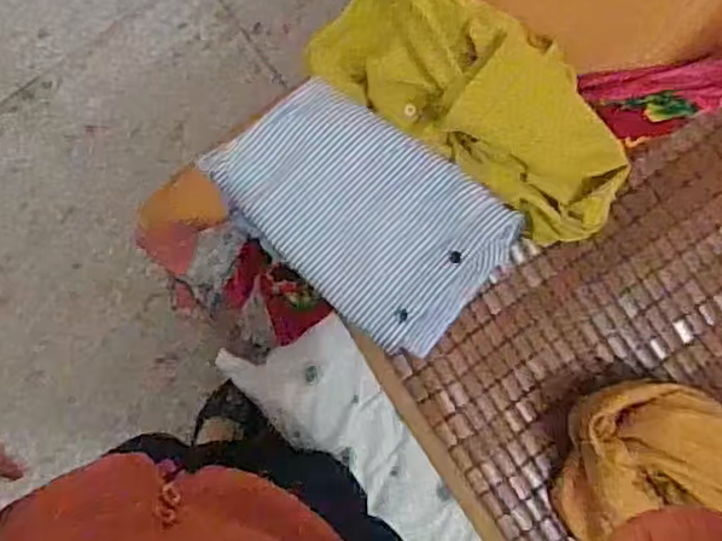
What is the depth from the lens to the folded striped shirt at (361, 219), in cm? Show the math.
Opposite edges: (257, 118), (470, 302)
Physical span across the view ≈ 26.8 cm
Span in the image = sqrt((470 - 257)^2 + (302 - 118)^2) = 281 px
Focal length ≈ 740 px
Distance from the camera = focal length * physical span / span in the image = 740 * 26.8 / 281 = 70.6 cm
